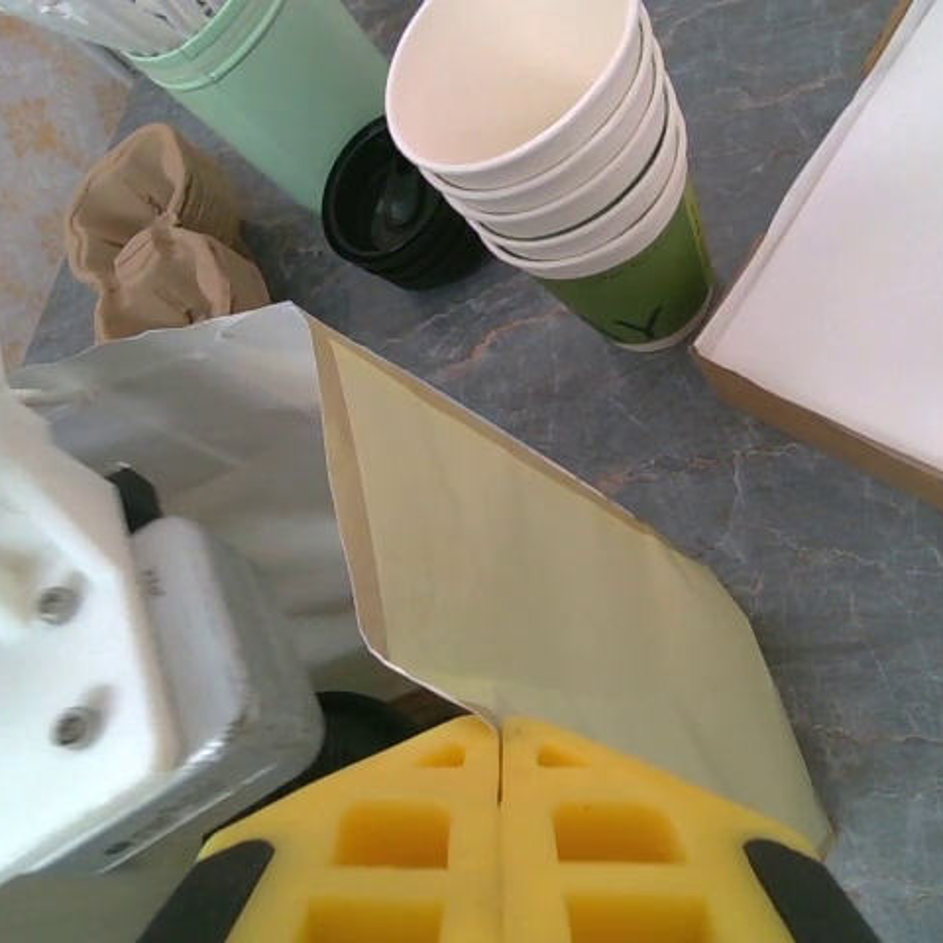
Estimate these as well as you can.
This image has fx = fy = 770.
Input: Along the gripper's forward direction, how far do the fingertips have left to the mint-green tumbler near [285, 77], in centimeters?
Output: 38.0 centimeters.
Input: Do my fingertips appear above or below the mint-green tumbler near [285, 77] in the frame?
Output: Below.
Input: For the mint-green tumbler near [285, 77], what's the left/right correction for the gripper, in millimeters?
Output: 115 millimeters left.
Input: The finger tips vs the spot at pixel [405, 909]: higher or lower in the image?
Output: Higher.
